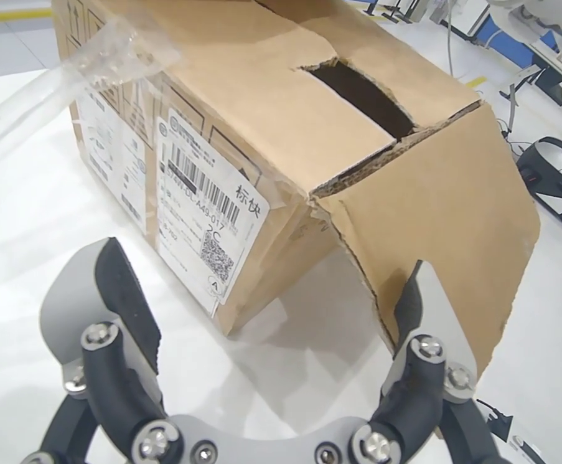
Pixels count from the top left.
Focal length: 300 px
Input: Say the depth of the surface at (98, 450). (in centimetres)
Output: approx. 16.4 centimetres
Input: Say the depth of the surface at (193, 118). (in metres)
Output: approx. 0.138 metres
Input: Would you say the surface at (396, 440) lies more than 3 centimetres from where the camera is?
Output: yes
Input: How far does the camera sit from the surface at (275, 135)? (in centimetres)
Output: approx. 13.0 centimetres
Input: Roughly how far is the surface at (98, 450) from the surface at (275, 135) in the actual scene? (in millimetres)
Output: approx. 211 millimetres
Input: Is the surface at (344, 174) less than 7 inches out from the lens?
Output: yes
